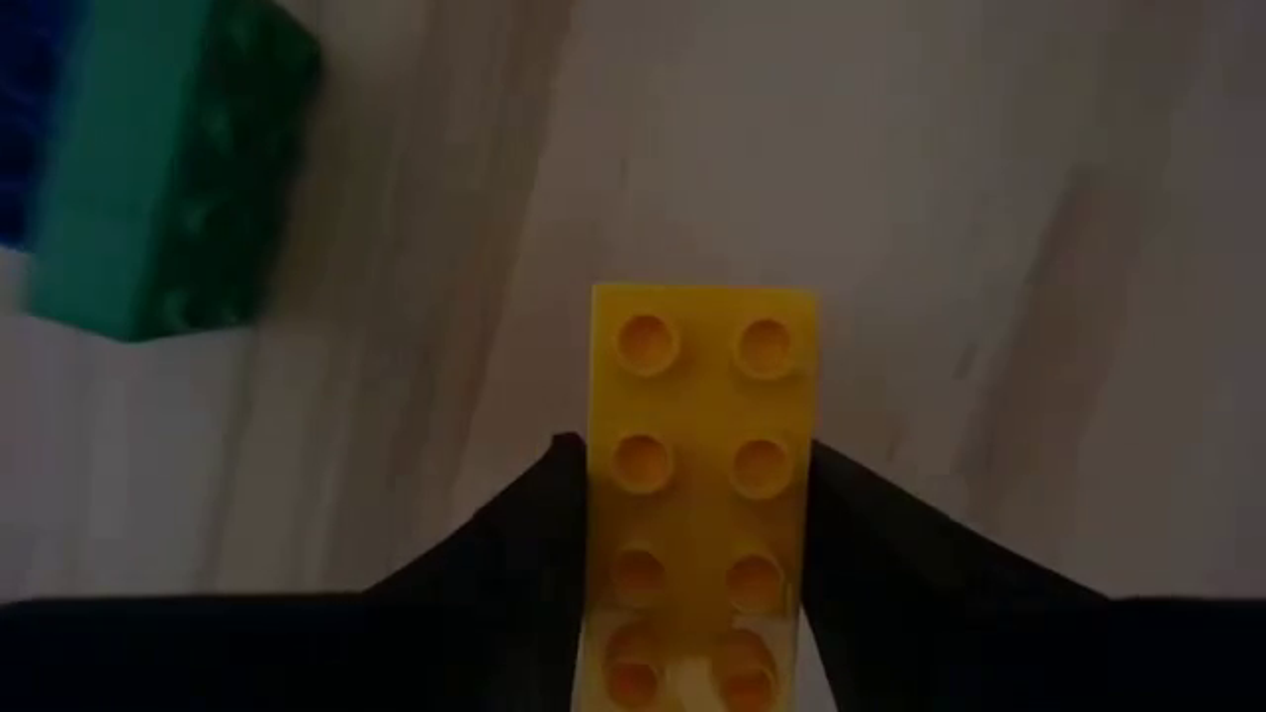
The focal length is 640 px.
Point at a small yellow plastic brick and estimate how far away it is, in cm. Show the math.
Position in the image: (705, 349)
Opposite edges: (590, 497), (803, 504)
Size in the image = sqrt((803 - 590)^2 + (504 - 497)^2) = 213 px
Real size: about 2.9 cm
Depth = focal length * real size / size in the image = 640 * 2.9 / 213 = 8.7 cm
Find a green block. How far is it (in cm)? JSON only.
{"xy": [194, 70], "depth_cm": 10.1}
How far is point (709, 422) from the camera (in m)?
0.085
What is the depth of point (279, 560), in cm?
14.5
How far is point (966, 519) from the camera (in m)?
0.146
